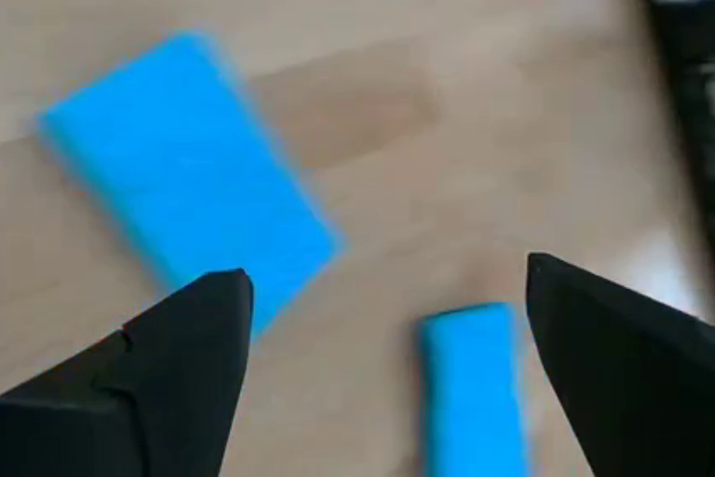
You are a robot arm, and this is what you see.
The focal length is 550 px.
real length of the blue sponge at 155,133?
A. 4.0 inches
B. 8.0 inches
A.
